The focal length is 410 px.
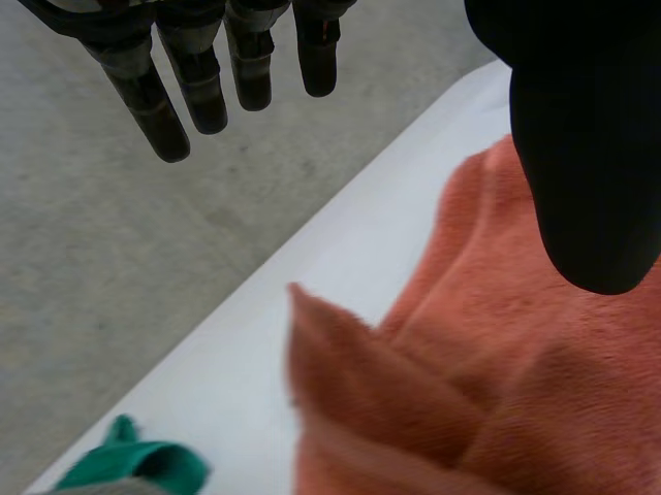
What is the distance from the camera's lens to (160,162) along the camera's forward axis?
2.030ft

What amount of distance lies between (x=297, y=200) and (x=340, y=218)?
0.435 ft

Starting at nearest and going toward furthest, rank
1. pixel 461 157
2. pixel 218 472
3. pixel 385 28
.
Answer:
pixel 218 472
pixel 461 157
pixel 385 28

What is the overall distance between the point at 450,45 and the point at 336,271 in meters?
0.68

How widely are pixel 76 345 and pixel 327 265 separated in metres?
0.39

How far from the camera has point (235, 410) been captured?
363mm

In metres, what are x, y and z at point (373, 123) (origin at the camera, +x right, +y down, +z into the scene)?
(0.083, -0.253, 0.800)

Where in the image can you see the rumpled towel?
(496, 414)

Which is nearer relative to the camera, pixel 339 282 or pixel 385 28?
pixel 339 282

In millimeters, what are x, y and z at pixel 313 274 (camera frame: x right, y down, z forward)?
(-23, 30, 513)

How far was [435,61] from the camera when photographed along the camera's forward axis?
867 mm

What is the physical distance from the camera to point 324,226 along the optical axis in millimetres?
644

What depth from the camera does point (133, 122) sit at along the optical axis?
1.961 ft

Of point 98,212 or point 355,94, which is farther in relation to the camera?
point 355,94

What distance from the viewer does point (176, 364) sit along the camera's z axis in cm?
56.8

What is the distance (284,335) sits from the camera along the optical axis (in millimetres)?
424

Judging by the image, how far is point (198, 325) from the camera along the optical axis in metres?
0.65

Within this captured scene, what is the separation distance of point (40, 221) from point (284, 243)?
0.36 metres
